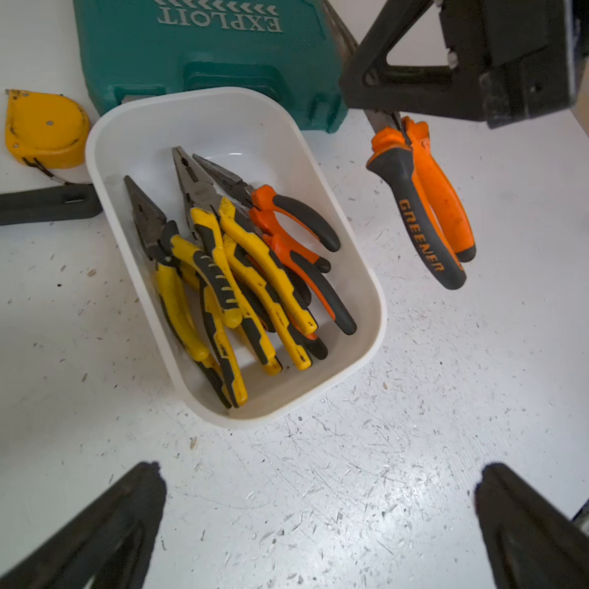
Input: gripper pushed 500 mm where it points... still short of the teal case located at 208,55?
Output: No
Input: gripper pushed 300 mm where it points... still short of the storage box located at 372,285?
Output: No
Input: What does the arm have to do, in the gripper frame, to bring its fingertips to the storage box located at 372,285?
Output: Right 40 mm, down 27 mm and forward 176 mm
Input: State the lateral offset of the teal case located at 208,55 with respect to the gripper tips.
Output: Left 104 mm
